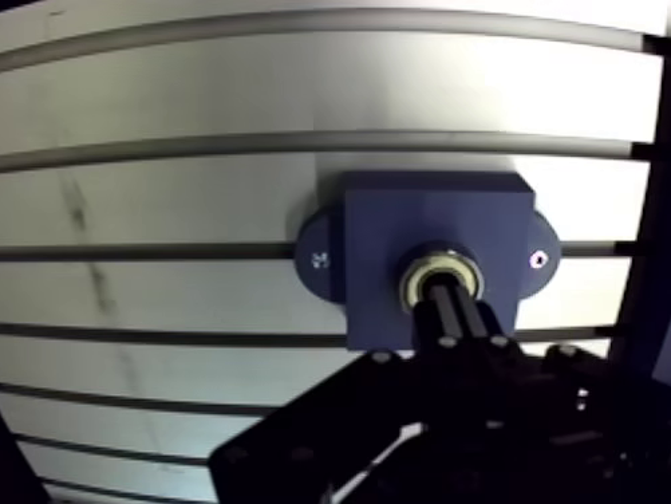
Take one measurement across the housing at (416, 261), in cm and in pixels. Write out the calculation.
Real span ≈ 11.7 cm
Endpoints: (293, 261), (559, 261)
Apparent span = 559 - 293 = 266 px
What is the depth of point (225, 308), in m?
0.244
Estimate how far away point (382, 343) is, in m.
0.218
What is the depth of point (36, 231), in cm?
22.3
